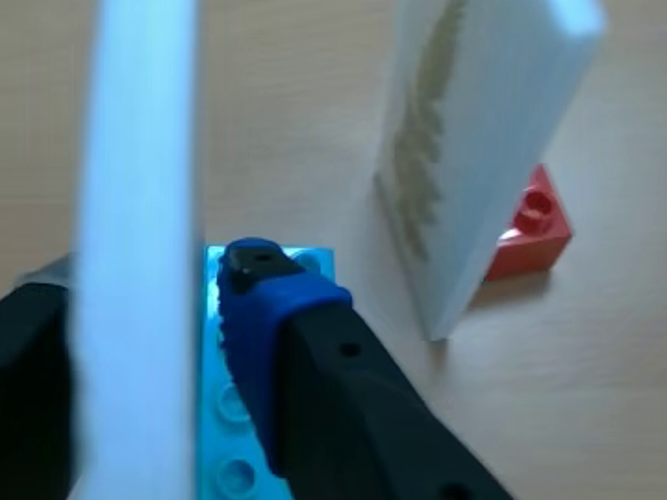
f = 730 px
Query: Next: the spot at pixel 304,402 or the red brick @ 534,225, which is closer to the camera?
Result: the spot at pixel 304,402
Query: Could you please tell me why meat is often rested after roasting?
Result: Resting lets the juices settle back through the meat, so less is lost when it is carved.
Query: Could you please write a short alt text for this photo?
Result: A black robot gripper with a blue band reaches over a tabletop with toy bricks and upright white pieces.
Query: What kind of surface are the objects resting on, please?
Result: A light wood-look tabletop
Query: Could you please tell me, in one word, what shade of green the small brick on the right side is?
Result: Red
Query: What's the distance to the spot at pixel 286,297 from the camera position?
Result: roughly 104 millimeters
